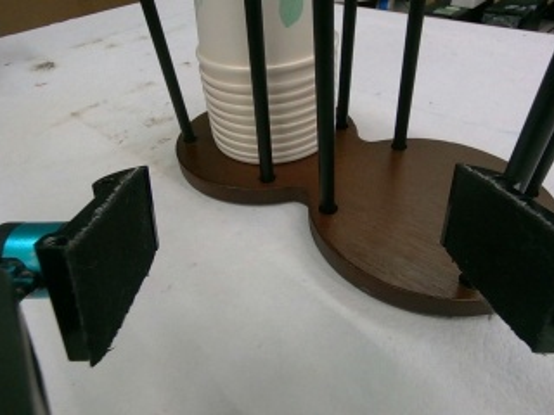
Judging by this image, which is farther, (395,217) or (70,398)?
(395,217)

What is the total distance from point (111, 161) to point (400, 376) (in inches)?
7.92

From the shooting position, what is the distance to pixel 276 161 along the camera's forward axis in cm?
19.9

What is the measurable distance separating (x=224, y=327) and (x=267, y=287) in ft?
0.078

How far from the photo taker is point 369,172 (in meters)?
0.189

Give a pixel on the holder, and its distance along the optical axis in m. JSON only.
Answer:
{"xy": [386, 215], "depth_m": 0.165}

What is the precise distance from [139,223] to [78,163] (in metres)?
0.169

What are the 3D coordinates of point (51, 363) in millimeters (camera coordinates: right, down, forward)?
(-82, 57, 135)

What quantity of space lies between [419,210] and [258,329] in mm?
86

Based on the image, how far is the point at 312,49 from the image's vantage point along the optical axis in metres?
0.172

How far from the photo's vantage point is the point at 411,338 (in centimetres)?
13.4

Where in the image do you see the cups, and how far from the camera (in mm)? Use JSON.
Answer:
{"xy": [227, 85], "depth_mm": 174}

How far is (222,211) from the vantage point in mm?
192

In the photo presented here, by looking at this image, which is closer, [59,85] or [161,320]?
[161,320]

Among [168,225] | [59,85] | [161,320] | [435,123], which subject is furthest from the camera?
[59,85]

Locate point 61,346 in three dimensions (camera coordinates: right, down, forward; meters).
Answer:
(-0.081, 0.053, 0.139)

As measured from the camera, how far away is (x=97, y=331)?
0.074m

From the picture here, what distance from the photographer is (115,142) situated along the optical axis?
0.252 meters

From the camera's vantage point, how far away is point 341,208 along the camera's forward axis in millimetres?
170
